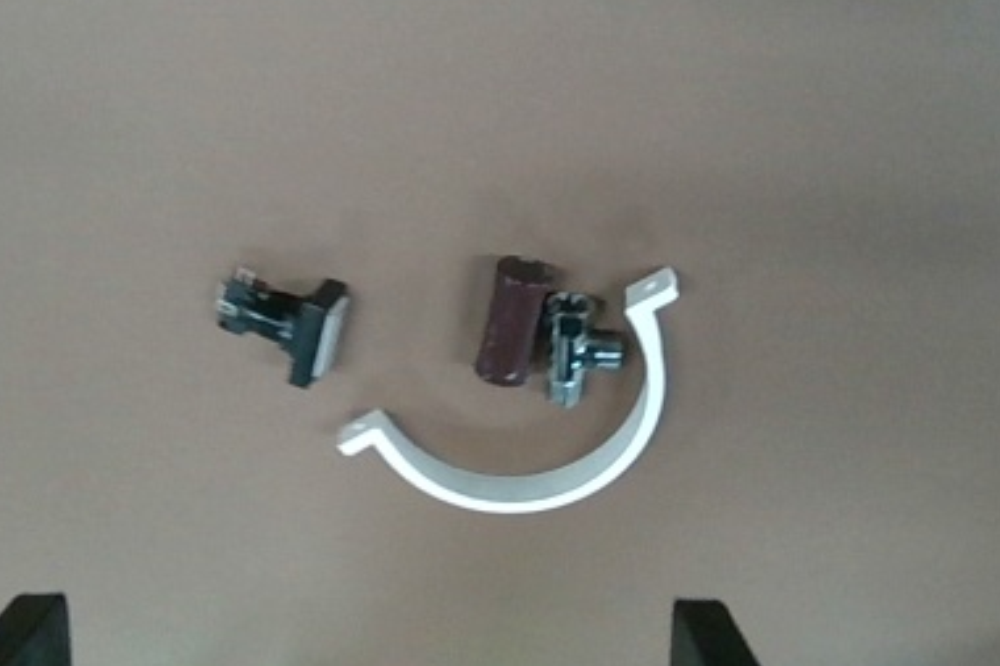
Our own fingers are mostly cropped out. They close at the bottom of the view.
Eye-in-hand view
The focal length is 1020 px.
Query: For pointing straight at the dark brown cylinder located at (522, 285), is the needed shift up or down in the camera frame? Format: JSON
Result: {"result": "up"}
Query: State the lateral offset of the dark brown cylinder located at (522, 285) with respect to the gripper tips. Measure in metres. Format: JSON Count right as positive.
Result: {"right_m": 0.053}
Query: How far forward along the tool axis does the dark brown cylinder located at (522, 285) sit relative to the gripper's fingertips, in metres? Format: JSON
Result: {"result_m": 0.342}
